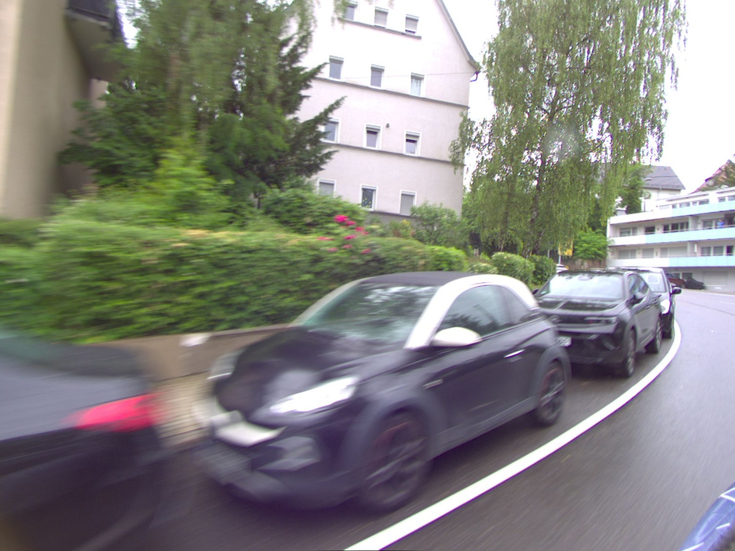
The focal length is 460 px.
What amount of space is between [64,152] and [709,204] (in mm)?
57070

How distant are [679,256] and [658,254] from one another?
3.83 metres

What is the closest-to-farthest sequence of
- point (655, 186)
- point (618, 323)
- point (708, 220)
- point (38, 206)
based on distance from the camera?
1. point (618, 323)
2. point (38, 206)
3. point (708, 220)
4. point (655, 186)

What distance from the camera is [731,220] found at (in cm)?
4741

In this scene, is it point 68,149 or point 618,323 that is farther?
point 68,149

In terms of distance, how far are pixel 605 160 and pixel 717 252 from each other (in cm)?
3849

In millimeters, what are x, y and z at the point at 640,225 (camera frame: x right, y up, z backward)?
(34339, 6111, -57117)

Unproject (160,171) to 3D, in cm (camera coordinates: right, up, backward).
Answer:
(-348, 168, -765)

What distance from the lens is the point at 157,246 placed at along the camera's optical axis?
5.50 meters

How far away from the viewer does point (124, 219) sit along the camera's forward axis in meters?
7.11

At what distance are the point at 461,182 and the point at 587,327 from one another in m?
17.8

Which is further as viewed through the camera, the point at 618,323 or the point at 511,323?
the point at 618,323

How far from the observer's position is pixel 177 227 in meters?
7.01

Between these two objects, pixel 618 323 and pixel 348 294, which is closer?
pixel 348 294

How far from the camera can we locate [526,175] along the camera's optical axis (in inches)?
698

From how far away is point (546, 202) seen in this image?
1810 cm

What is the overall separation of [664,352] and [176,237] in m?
8.56

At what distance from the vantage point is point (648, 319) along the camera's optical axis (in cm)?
742

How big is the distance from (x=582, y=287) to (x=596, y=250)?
182 ft

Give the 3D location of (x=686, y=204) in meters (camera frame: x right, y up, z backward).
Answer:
(40.71, 8.77, -58.00)

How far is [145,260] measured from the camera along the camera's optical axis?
536 cm

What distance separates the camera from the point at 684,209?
50.5 meters

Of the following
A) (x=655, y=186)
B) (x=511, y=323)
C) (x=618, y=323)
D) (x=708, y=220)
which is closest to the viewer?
(x=511, y=323)
